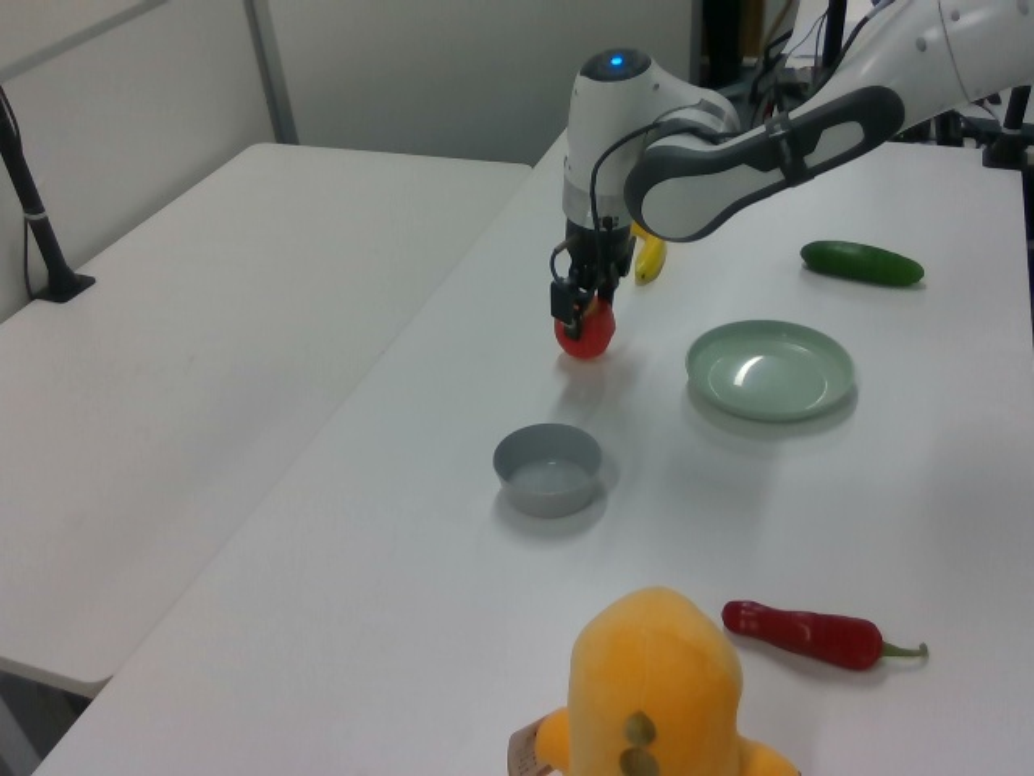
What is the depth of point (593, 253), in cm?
111.5
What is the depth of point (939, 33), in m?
0.840
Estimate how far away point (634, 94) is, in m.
0.969
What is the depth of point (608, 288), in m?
1.234
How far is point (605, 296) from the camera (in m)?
1.247
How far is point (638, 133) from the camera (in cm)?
100.3
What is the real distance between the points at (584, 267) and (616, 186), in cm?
12.2
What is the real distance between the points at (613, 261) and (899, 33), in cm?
38.7
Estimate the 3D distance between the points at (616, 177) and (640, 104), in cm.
8.4
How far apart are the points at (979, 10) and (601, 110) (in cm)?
34.3
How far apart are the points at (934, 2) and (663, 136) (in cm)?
25.9
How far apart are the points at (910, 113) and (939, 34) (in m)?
0.068
